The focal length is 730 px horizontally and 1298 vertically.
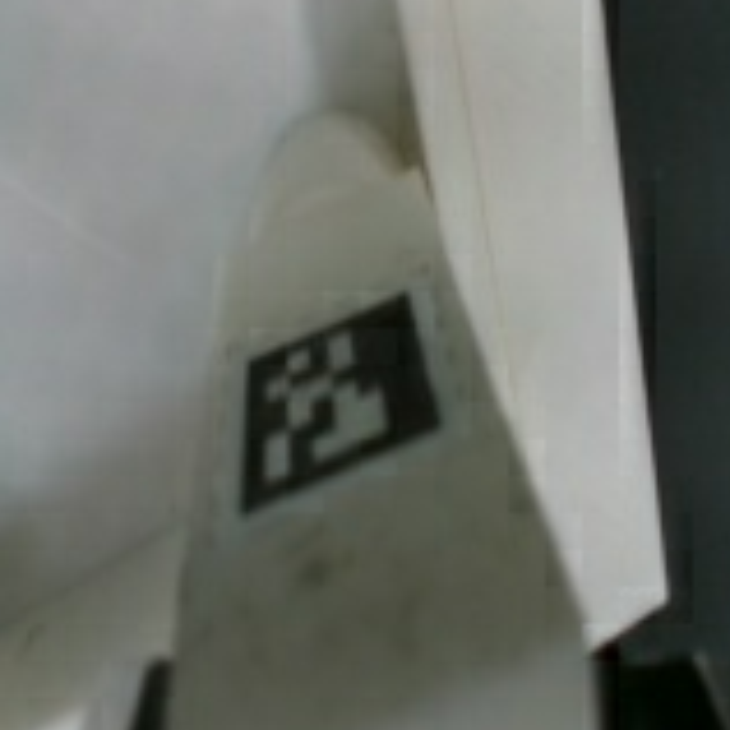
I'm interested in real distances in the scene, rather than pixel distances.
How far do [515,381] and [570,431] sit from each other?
0.01 metres

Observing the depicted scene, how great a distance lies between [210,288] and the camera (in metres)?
0.14

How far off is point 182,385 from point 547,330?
0.07m

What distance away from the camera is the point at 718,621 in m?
0.17

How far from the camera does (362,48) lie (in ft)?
0.43

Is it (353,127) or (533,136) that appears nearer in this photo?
(533,136)

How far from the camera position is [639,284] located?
0.15 meters

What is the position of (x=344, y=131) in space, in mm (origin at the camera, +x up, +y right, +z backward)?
(23, -4, -128)

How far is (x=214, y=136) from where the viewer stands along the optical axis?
0.436ft

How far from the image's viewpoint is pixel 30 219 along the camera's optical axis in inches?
5.28

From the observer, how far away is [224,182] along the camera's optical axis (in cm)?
13.5

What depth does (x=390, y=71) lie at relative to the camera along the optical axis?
0.13 m

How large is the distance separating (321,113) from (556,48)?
0.146 feet

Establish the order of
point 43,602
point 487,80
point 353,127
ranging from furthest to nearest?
1. point 43,602
2. point 353,127
3. point 487,80

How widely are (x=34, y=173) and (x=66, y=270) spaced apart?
1.1cm

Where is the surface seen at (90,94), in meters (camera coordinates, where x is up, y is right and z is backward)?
(0.027, -0.049, -0.130)

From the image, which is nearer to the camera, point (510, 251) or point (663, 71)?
point (510, 251)

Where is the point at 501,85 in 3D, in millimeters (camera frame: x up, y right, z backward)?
(24, 20, -108)

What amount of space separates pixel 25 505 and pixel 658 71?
133 mm

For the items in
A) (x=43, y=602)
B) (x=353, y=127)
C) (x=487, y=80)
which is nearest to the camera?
(x=487, y=80)

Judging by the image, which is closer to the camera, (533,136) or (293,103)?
(533,136)

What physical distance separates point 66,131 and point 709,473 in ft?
0.45

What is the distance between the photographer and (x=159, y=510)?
0.15m
